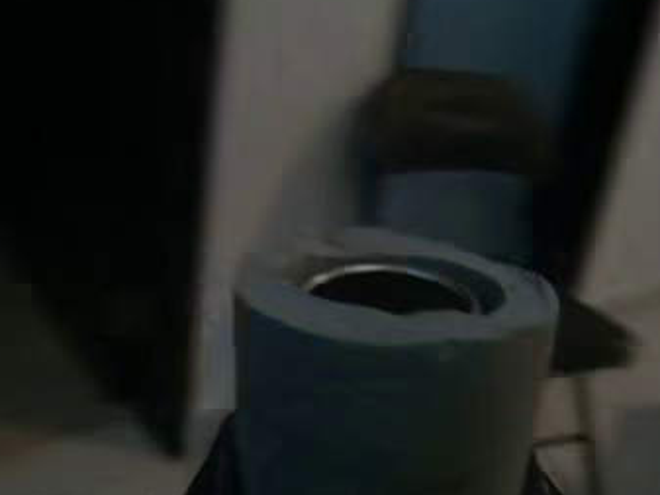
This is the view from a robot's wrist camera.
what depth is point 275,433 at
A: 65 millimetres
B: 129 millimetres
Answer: A: 65 millimetres
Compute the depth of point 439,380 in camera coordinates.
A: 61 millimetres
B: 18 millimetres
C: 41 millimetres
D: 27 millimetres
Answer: A: 61 millimetres
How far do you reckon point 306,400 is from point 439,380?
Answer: 10 millimetres
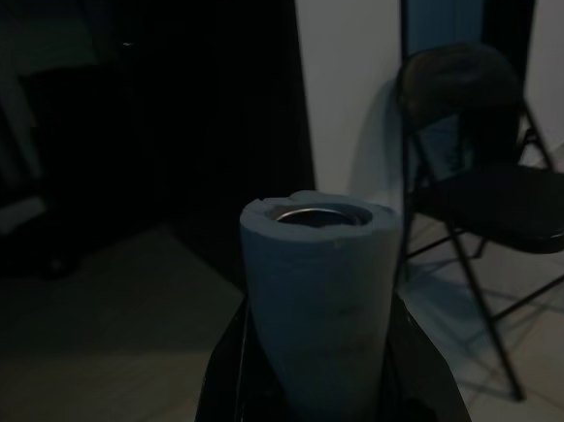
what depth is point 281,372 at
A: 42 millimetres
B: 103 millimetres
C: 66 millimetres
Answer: C: 66 millimetres
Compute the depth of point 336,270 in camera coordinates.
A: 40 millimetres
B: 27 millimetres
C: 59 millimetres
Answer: C: 59 millimetres
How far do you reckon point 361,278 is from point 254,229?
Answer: 18 millimetres
